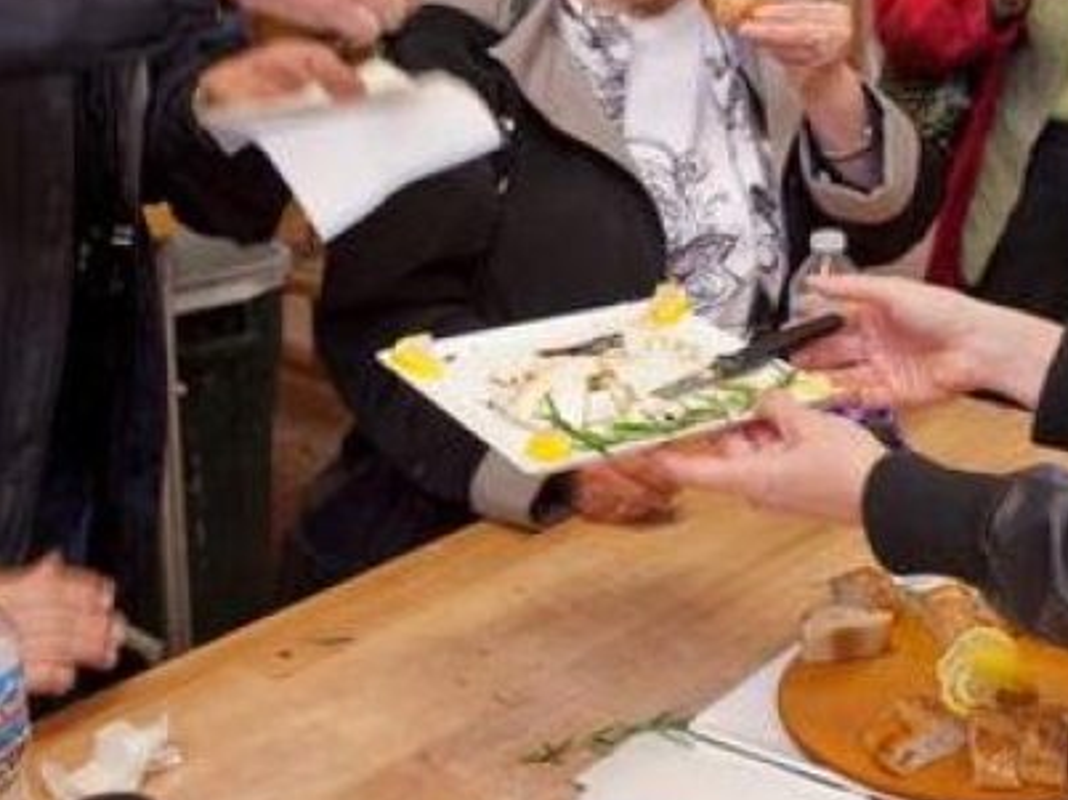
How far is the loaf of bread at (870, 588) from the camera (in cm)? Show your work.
Edge pixels: (829, 581), (903, 594)
True size ≈ 6.0 cm
Size in the image = √((903 − 829)² + (594 − 581)²) = 75 px
Focal length ≈ 1830 px
Distance = focal length × true size ÷ size in the image = 1830 × 6.0 ÷ 75 = 146.4 cm
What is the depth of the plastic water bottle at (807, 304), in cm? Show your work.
Edge pixels: (829, 226), (891, 450)
True size ≈ 22.0 cm
Size in the image = √((891 − 829)² + (450 − 226)²) = 232 px
Distance = focal length × true size ÷ size in the image = 1830 × 22.0 ÷ 232 = 173.5 cm
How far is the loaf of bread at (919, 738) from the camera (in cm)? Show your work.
Edge pixels: (873, 746), (964, 745)
True size ≈ 6.3 cm
Size in the image = √((964 − 873)² + (746 − 745)²) = 91 px
Distance = focal length × true size ÷ size in the image = 1830 × 6.3 ÷ 91 = 126.7 cm
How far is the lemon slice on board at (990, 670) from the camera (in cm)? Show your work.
Edge pixels: (938, 684), (1023, 652)
True size ≈ 6.5 cm
Size in the image = √((1023 − 938)² + (684 − 652)²) = 91 px
Distance = focal length × true size ÷ size in the image = 1830 × 6.5 ÷ 91 = 130.7 cm
